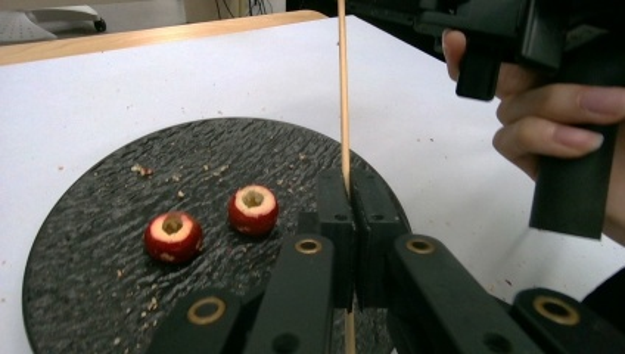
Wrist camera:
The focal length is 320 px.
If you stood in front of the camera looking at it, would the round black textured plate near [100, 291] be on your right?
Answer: yes
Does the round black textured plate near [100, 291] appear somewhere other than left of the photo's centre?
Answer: no
